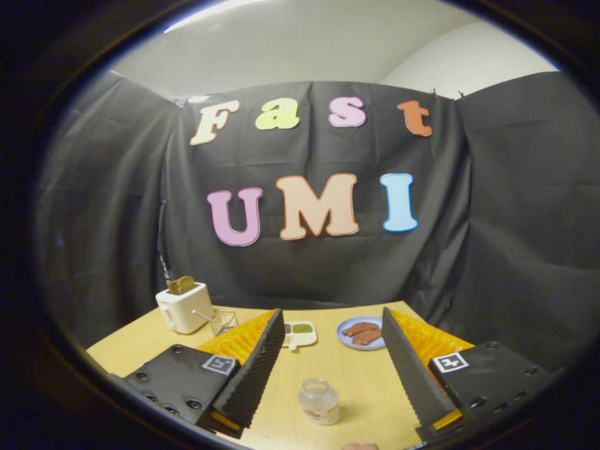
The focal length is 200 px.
Q1. Depth to point (459, 321), please. I need it in metres. Roughly is fine.
A1. 0.69

Q2. Depth to point (365, 269), please. I need it in metres. Roughly is fine.
A2. 0.84

Q3. Depth to point (417, 280), please. I need it in metres. Roughly is fine.
A3. 0.79

Q4. Depth to point (467, 212), please. I need it in metres. Roughly is fine.
A4. 0.73

Q5. Depth to point (256, 133), please. I need it in metres. Roughly is fine.
A5. 0.93

Q6. Depth to point (412, 301), please. I need it in metres. Roughly is fine.
A6. 0.79

Q7. How far into the scene is point (380, 180), counting from the camera? I need it in metres. Roughly is fine.
A7. 0.83

Q8. Calculate the distance from point (459, 321) to point (256, 133). I need it in metres. Roughly is fine.
A8. 1.51

